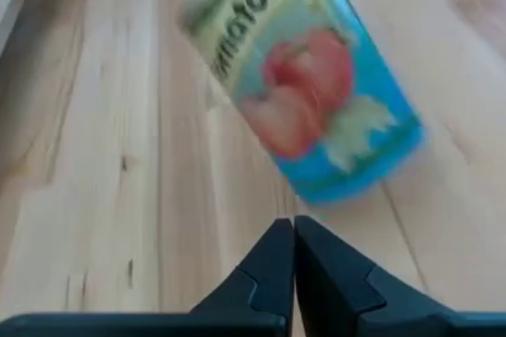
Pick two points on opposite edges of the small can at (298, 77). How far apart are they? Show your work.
Actual size ≈ 6.3 cm
Endpoints: (241, 115), (367, 32)
Apparent size = √((367 − 241)² + (115 − 32)²) = 151 px
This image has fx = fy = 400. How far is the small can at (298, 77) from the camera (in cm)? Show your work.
Distance = focal length × actual size / apparent size = 400 × 6.3 / 151 = 16.7 cm
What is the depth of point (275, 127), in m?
0.175
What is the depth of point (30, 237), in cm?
24.5
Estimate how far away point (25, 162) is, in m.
0.289
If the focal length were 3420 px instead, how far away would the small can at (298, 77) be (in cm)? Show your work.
Distance = focal length × actual size / apparent size = 3420 × 6.3 / 151 = 142.7 cm
